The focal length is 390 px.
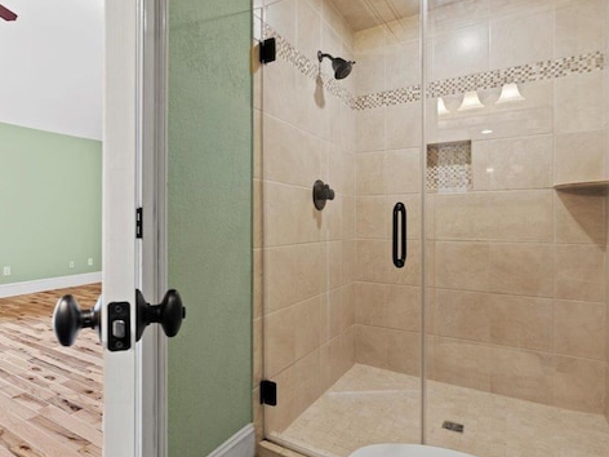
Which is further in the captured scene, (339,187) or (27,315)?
(27,315)

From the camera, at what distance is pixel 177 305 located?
65 centimetres

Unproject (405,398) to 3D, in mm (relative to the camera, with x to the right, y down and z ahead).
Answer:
(479, 819, 1965)

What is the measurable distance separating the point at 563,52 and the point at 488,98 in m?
0.39

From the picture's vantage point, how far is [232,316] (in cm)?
156

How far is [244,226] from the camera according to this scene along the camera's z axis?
5.30 feet

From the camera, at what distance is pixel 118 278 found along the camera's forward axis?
1.87ft

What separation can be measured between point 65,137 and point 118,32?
608 centimetres

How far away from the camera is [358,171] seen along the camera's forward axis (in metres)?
1.99

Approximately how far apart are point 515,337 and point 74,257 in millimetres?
5936

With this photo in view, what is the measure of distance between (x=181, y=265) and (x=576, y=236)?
1950 millimetres

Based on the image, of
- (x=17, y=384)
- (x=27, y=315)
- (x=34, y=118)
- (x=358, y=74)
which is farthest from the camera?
(x=34, y=118)

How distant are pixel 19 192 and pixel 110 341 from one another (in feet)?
19.0

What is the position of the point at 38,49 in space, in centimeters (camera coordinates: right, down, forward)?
(-227, -152, 309)

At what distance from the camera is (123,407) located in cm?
59

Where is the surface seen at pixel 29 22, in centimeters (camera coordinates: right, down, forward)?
(-204, -152, 268)

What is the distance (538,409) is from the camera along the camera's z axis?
2.14 m

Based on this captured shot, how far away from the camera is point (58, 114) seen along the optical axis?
15.6 feet

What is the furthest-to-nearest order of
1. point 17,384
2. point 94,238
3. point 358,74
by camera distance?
point 94,238 > point 17,384 > point 358,74

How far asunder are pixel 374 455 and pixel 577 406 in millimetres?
1474

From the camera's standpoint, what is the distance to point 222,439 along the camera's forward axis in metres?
1.49

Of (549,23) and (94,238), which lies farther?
(94,238)

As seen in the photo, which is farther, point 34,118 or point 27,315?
point 34,118
